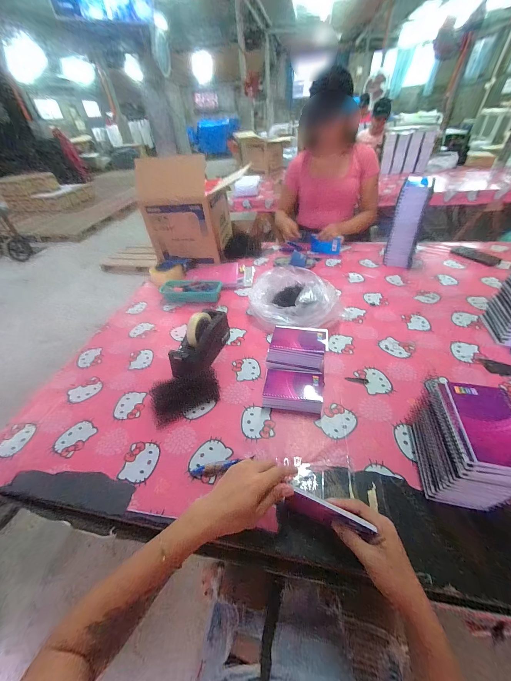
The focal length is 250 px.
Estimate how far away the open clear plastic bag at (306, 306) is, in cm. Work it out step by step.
Opposite edges: (248, 308), (342, 308)
Real span ~ 29.3 cm
Span in pixels = 342 - 248 = 94 px
Distance = focal length * real span / span in pixels = 250 * 29.3 / 94 = 77.9 cm
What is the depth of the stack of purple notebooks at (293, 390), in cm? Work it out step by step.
Opposite edges: (263, 386), (323, 396)
Real span ~ 13.9 cm
Span in pixels = sqrt((323 - 263)**2 + (396 - 386)**2) = 61 px
Distance = focal length * real span / span in pixels = 250 * 13.9 / 61 = 57.0 cm
